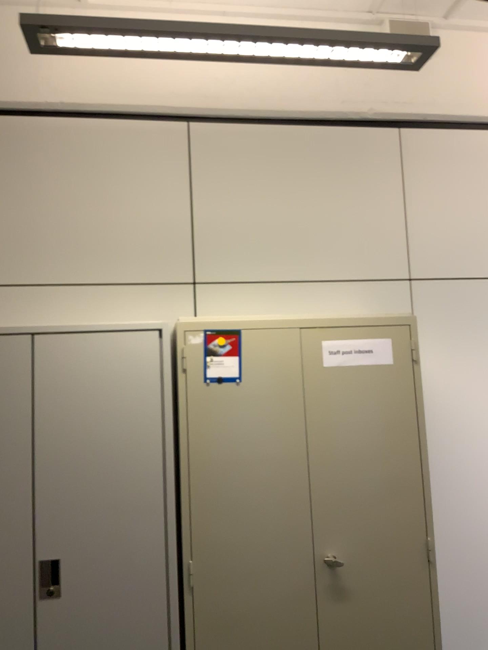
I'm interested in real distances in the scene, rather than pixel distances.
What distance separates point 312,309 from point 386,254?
541 millimetres

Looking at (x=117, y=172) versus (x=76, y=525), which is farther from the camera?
(x=117, y=172)

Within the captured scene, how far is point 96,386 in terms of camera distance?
2.03m

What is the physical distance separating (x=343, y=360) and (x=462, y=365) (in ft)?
3.14

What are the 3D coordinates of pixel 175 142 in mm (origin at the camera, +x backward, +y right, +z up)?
(-2734, -338, 881)

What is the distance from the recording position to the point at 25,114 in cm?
263

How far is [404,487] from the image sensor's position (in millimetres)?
2180

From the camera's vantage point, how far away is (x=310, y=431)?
2.15 meters

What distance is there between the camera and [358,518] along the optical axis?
214 cm

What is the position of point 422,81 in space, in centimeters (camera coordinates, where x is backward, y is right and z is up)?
(-295, 97, 128)

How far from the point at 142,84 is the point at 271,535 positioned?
2.17m

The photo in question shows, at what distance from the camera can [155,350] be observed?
81.9 inches

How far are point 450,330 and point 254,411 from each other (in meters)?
1.30

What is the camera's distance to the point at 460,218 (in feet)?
9.63

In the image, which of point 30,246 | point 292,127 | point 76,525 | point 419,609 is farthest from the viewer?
point 292,127

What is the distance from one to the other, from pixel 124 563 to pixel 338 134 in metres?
2.26

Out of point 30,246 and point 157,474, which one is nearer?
point 157,474

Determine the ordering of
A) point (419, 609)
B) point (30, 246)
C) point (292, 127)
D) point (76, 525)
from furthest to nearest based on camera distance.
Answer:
point (292, 127), point (30, 246), point (419, 609), point (76, 525)

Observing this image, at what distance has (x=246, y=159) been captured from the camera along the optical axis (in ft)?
9.12

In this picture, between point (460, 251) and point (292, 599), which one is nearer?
point (292, 599)

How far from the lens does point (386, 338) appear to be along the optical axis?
225 centimetres

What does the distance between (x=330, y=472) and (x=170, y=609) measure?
77 centimetres

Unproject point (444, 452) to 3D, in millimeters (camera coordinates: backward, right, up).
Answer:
(-2771, 1025, -681)
